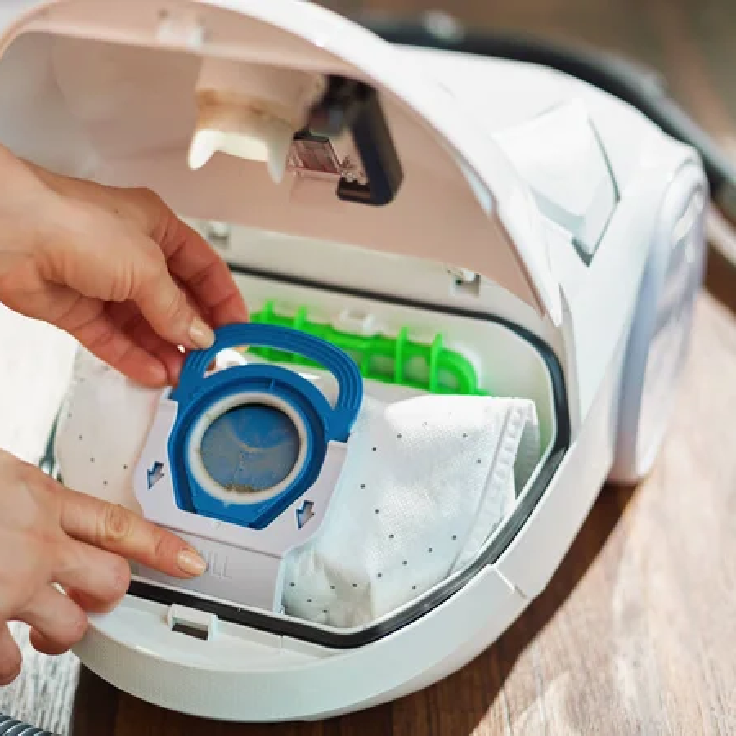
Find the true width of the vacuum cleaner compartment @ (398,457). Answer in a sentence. The real width of the vacuum cleaner compartment @ (398,457) is roughly 21.5 centimeters.
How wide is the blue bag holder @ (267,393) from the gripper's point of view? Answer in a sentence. The breadth of the blue bag holder @ (267,393) is about 7.8 centimeters.
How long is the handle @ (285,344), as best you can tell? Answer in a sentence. The physical length of the handle @ (285,344) comes to roughly 7.8 centimeters.
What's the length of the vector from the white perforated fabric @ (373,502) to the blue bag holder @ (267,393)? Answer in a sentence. The actual distance between the white perforated fabric @ (373,502) and the blue bag holder @ (267,393) is close to 7.3 centimeters.
